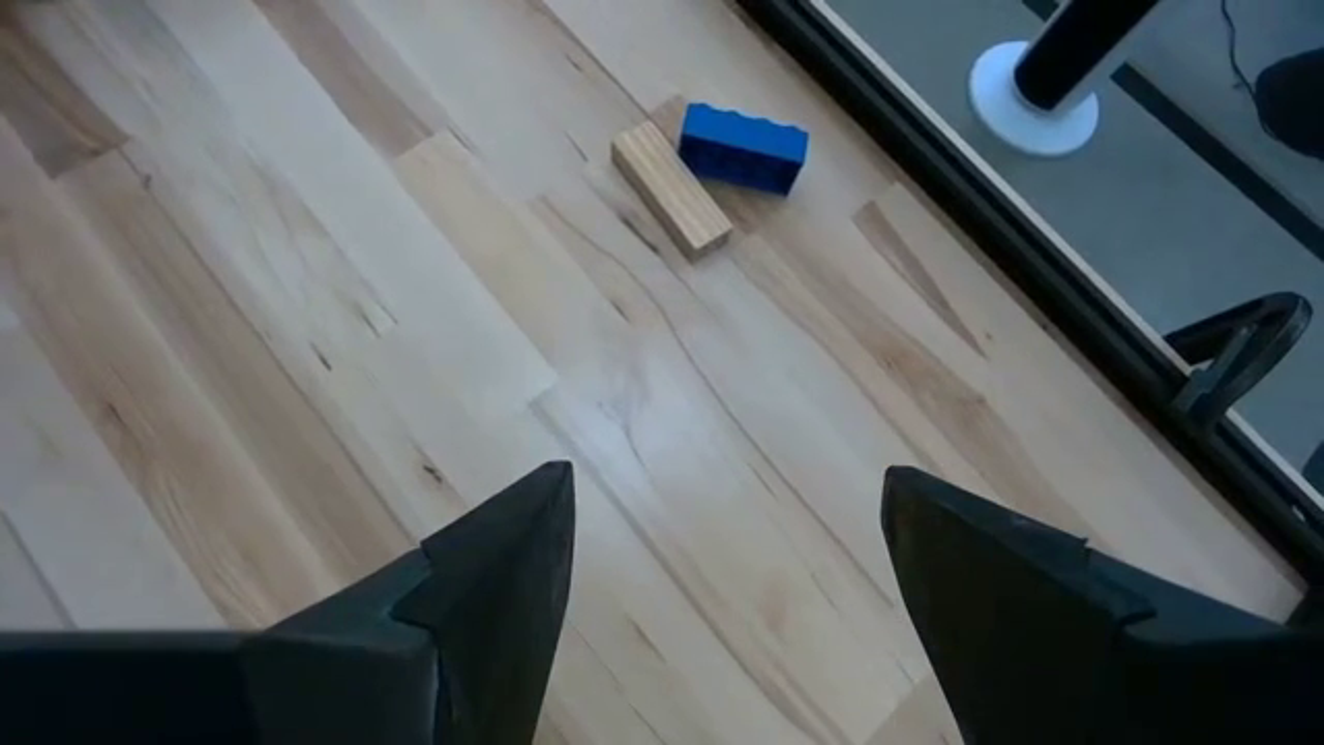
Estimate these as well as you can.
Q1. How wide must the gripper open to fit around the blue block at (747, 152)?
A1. 3.5 cm

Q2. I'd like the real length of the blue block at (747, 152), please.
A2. 6.3 cm

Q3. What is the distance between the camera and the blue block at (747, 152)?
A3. 33.9 cm

